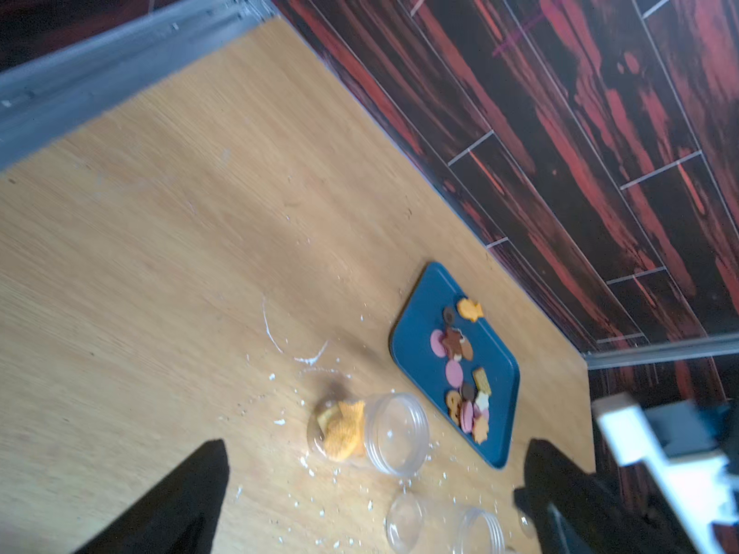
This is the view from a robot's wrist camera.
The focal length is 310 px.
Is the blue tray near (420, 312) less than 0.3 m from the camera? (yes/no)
no
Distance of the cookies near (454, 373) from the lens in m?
Close to 0.526 m.
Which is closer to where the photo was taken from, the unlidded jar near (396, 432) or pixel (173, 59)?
The unlidded jar near (396, 432) is nearer.
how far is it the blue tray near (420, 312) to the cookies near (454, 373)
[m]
The distance is about 0.114 m.
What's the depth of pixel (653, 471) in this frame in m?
It's 0.169 m away.
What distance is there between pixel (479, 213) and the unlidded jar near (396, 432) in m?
Around 0.550 m, point to point.
